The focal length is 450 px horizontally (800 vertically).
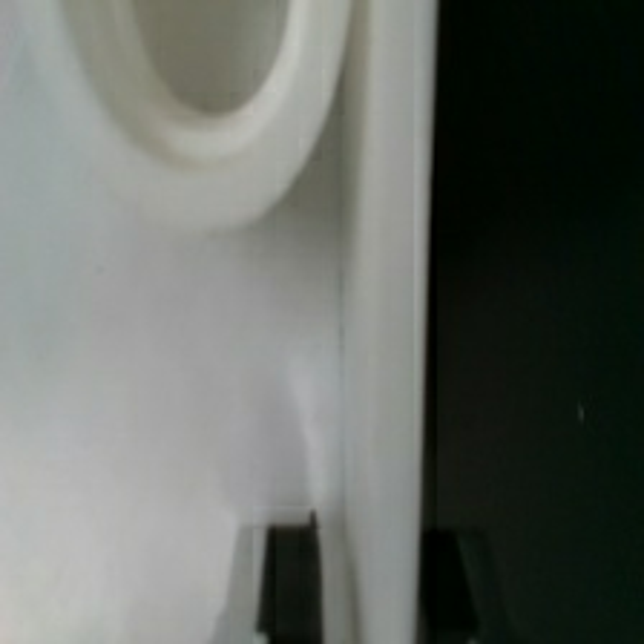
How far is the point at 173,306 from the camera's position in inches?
3.05

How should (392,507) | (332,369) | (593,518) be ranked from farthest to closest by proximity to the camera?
(593,518)
(332,369)
(392,507)

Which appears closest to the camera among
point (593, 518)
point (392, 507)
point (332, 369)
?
point (392, 507)

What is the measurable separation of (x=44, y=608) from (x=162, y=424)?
0.031 metres

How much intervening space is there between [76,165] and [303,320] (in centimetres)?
3.9

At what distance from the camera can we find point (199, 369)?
8.0 cm

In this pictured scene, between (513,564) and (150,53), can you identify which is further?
(513,564)

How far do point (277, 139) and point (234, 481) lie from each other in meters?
0.046

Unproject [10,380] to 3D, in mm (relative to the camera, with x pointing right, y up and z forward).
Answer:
(-53, -6, 77)

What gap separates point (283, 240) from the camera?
0.254 feet

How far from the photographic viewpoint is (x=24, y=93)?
70 millimetres

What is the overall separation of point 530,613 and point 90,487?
9.0 cm

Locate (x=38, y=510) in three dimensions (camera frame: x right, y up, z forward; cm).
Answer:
(-5.1, -1.9, 8.1)

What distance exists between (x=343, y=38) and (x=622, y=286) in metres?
0.075

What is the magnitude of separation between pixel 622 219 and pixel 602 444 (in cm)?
2.9

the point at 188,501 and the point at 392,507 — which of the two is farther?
the point at 188,501

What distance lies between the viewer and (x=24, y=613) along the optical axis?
85 millimetres

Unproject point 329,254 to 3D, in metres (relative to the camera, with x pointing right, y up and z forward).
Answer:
(0.000, 0.006, 0.079)

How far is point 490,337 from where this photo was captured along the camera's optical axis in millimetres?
84

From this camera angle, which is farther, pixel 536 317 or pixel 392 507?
pixel 536 317

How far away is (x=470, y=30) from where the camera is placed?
73 millimetres

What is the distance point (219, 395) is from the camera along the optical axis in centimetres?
8.2

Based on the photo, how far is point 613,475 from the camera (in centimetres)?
10.2
